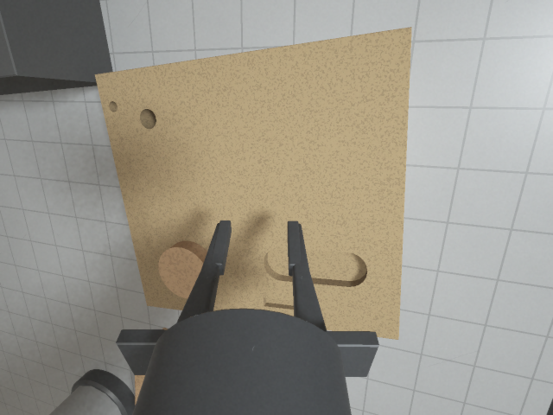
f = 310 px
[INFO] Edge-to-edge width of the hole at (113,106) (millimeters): 8 millimeters
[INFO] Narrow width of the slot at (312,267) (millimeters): 27 millimeters
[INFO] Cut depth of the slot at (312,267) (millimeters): 8 millimeters
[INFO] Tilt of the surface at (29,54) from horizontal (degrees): 90 deg
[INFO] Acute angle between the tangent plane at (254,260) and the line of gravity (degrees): 90 deg
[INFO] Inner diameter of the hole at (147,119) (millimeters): 14 millimeters
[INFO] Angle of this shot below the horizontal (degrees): 65 deg
